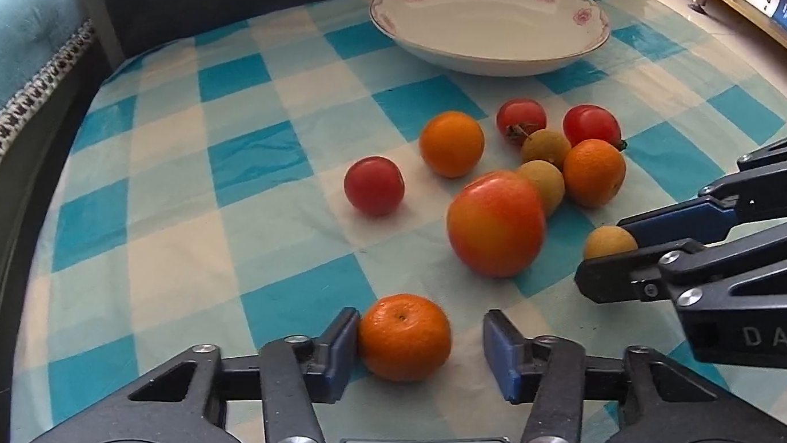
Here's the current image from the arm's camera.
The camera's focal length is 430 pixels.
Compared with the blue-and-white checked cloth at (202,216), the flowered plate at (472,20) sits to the right in the photo.
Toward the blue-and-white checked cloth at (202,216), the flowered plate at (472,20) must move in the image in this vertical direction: down.
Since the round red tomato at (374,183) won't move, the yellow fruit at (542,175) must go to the left in the image to meet it.
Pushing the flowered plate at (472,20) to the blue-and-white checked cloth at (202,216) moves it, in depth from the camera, closer
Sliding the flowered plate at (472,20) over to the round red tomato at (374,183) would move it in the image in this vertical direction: down.
